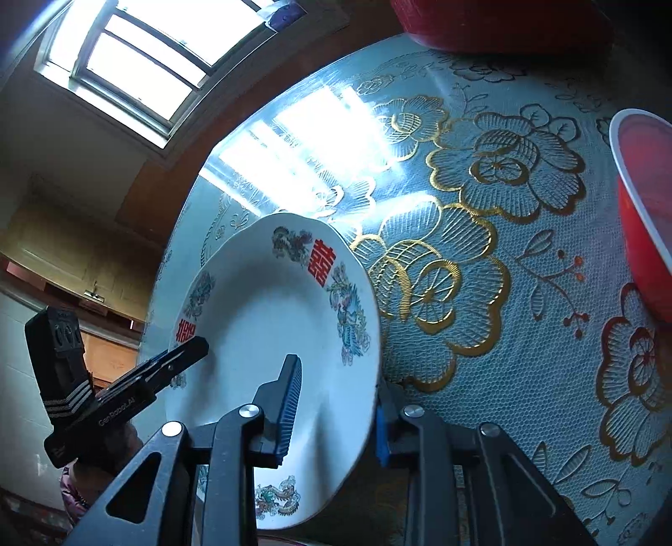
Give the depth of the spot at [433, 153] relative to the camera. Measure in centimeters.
15.7
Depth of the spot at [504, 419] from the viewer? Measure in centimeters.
8.4
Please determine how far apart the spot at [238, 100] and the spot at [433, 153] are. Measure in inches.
50.3
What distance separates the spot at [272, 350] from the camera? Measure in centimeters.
15.7
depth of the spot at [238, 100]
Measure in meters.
0.955
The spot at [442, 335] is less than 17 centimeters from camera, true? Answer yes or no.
yes
